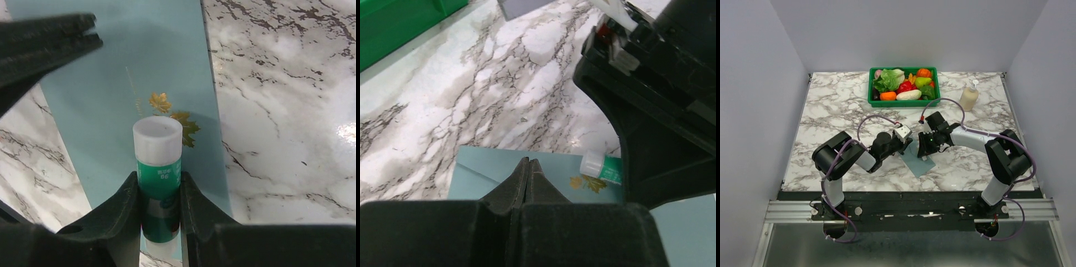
Could you figure out which of the green glue stick @ (158, 202) and the spot at (83, 236) is farther away?

the green glue stick @ (158, 202)

Please compare the spot at (11, 227) and the spot at (119, 73) and say which is nearer to the camera.

the spot at (11, 227)

How far away does the spot at (147, 175) sit from the point where this was shot (centimetres)?

10.9 cm

How far does the spot at (262, 28) lie from the point of view of this shot (centimetres)?

10.3 cm

Depth estimate for the spot at (354, 196), please. (in centimetres)

11.8 cm

From where this photo was taken, how far away is the spot at (219, 253) (centimetres)?

3.8 cm

How far does the spot at (147, 175) sit from the spot at (11, 227) (centimetres)?

7.5 cm

